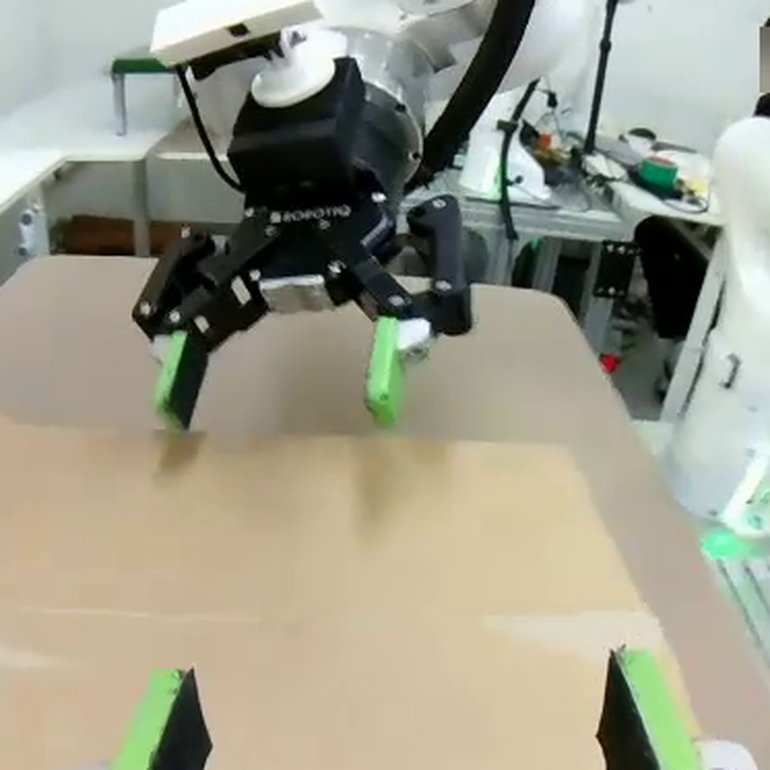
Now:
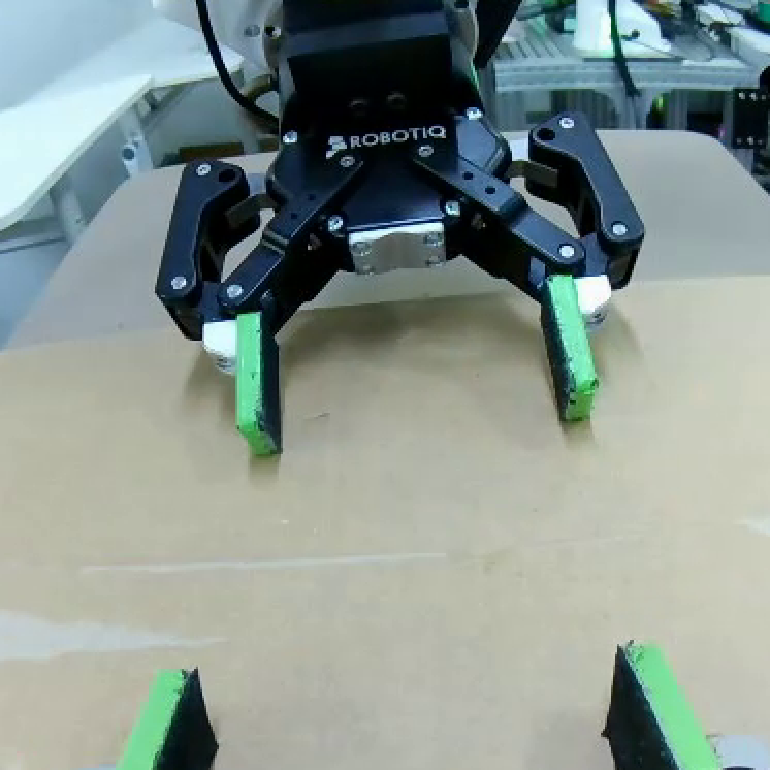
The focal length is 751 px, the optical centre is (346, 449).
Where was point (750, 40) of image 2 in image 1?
[627, 196]
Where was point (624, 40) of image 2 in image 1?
[508, 184]
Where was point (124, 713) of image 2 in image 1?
[27, 711]
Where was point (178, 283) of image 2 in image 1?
moved
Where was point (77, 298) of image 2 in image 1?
out of view
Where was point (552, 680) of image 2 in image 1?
[328, 716]
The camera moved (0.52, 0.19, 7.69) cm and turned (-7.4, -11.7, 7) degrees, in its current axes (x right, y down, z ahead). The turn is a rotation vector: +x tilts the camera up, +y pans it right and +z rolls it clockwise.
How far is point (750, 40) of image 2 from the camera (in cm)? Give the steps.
In image 1: (627, 196)
Lens distortion: too large to triangulate
Estimated depth ~ 141.6 cm
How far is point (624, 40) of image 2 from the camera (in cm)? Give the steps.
In image 1: (508, 184)
Lens distortion: too large to triangulate
Estimated depth ~ 150.1 cm
